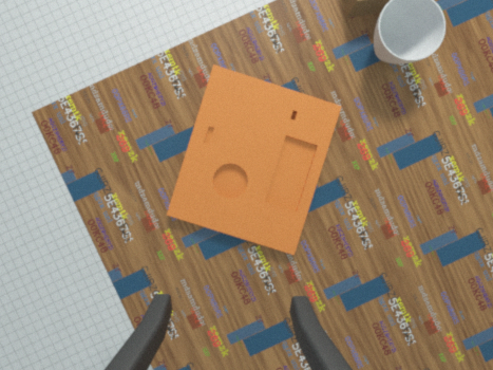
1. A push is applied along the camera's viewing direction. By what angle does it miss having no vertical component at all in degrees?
86
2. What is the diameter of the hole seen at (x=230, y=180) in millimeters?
47
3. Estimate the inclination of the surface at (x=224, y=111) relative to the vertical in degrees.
90
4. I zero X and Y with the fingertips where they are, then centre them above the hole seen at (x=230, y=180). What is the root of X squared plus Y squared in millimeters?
83
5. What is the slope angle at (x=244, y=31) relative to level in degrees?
0
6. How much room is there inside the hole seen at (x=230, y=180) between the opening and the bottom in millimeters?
6
